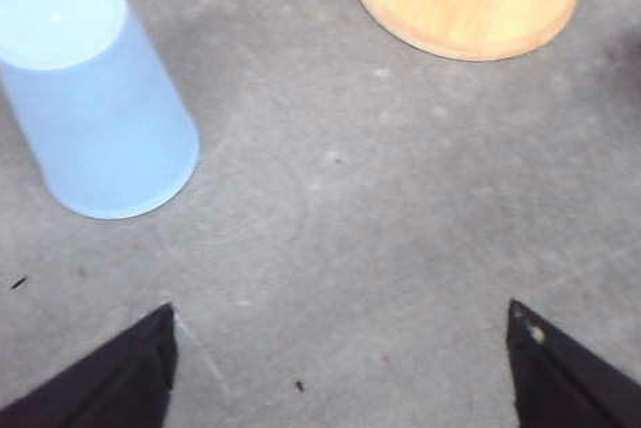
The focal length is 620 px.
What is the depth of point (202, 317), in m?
0.309
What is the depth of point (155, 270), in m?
0.320
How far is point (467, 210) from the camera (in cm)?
34.5
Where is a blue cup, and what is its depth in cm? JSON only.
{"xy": [107, 125], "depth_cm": 28.0}
